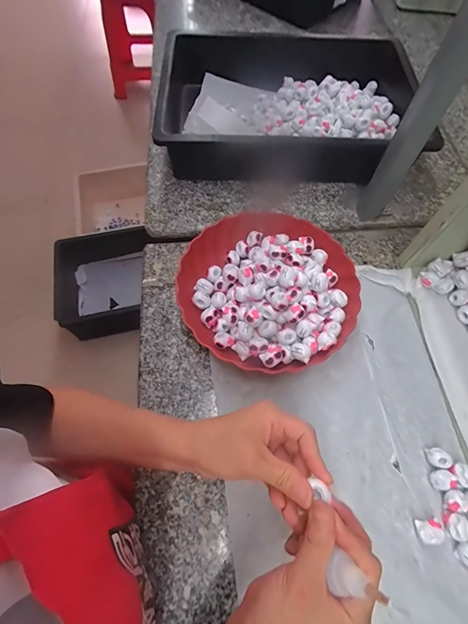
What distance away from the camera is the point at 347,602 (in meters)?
0.213

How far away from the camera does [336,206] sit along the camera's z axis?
544 millimetres

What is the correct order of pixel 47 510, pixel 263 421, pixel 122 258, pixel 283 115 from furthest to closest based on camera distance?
pixel 122 258 → pixel 283 115 → pixel 263 421 → pixel 47 510

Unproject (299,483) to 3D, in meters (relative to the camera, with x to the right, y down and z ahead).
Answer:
(0.051, 0.132, 0.239)

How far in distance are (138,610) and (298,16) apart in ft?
3.803

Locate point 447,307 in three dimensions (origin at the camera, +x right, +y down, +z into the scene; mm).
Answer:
(304, -7, 442)

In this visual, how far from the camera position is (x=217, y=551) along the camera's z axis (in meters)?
0.333

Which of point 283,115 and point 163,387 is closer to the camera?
point 163,387

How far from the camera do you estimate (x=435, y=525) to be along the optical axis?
0.333m

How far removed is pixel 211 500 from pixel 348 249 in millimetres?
416

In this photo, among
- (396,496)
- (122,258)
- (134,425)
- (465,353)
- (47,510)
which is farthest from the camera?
(122,258)

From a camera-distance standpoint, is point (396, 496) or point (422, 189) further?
point (422, 189)

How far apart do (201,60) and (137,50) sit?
6.482ft

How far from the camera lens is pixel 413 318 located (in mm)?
448

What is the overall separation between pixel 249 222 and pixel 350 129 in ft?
0.825

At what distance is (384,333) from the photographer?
17.46 inches

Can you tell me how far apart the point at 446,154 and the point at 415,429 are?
53.9 centimetres

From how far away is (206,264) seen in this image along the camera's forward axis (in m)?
0.459

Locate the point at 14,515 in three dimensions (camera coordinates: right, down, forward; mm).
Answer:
(-124, 115, 176)

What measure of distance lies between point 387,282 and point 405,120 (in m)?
0.213

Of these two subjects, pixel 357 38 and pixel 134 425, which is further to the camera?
pixel 357 38

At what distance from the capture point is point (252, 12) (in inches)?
32.81

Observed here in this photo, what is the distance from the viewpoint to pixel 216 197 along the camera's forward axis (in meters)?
0.543
